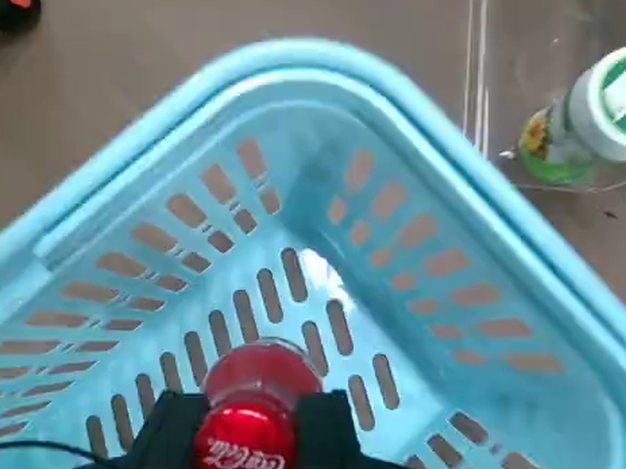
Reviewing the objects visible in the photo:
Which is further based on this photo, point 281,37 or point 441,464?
point 281,37

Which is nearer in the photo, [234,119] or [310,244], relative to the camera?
[234,119]

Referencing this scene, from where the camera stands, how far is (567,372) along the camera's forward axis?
0.204 m

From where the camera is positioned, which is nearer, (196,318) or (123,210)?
(123,210)

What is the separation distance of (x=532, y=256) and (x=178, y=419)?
12.8 cm

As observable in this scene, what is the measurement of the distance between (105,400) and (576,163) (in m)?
0.328

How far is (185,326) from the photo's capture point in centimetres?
35.1

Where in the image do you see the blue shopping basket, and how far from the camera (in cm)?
[485, 367], 27.7 cm

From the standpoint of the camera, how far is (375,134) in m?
0.202

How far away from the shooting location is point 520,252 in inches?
7.15

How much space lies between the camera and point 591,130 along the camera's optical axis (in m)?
0.267

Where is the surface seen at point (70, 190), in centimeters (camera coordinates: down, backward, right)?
(-1.6, -18.2, -8.7)

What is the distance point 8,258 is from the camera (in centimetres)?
18.0

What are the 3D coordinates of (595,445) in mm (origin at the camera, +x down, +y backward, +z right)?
(80, -198, 107)

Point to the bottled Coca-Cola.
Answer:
(254, 375)

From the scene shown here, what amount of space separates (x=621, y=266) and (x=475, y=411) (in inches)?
6.10

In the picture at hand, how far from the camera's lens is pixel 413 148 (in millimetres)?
190

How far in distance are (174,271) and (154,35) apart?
195 millimetres

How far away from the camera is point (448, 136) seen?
18.8cm
